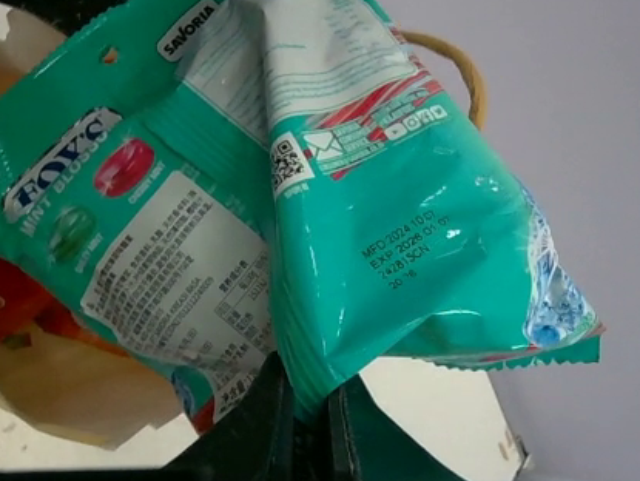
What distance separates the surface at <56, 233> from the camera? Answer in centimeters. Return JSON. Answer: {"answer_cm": 16.4}
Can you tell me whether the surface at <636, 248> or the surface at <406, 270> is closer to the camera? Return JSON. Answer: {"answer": "surface at <406, 270>"}
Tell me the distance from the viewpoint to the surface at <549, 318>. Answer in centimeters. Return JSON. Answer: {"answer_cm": 12.9}
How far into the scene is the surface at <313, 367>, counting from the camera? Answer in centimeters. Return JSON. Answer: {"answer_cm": 11.6}
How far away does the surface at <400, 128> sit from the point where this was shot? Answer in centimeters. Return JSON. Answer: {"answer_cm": 14.0}
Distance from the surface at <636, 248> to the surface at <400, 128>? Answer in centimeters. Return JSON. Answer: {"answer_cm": 49.6}
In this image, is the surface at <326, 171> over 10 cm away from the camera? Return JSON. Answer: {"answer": true}
